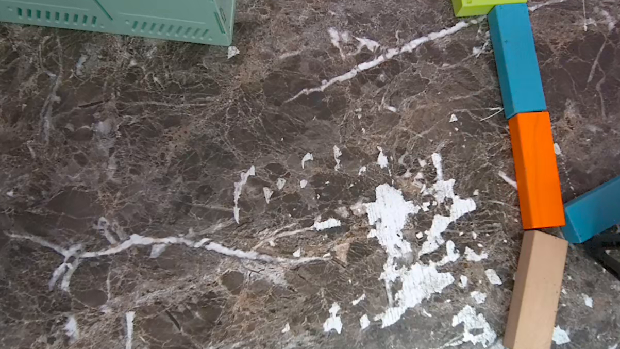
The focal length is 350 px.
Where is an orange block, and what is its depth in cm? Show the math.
Location: (538, 180)
Edge pixels: (529, 113), (544, 227)
Size in pixels = √((544 − 529)² + (227 − 113)²) = 115 px
True size ≈ 8.8 cm
Depth = focal length × true size / size in pixels = 350 × 8.8 / 115 = 26.8 cm
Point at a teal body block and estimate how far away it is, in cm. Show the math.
Location: (510, 30)
Edge pixels: (506, 5), (526, 112)
Size in pixels = √((526 − 506)² + (112 − 5)²) = 109 px
True size ≈ 8.8 cm
Depth = focal length × true size / size in pixels = 350 × 8.8 / 109 = 28.3 cm
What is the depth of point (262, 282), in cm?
26.2
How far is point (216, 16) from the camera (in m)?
0.245
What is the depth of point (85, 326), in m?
0.245
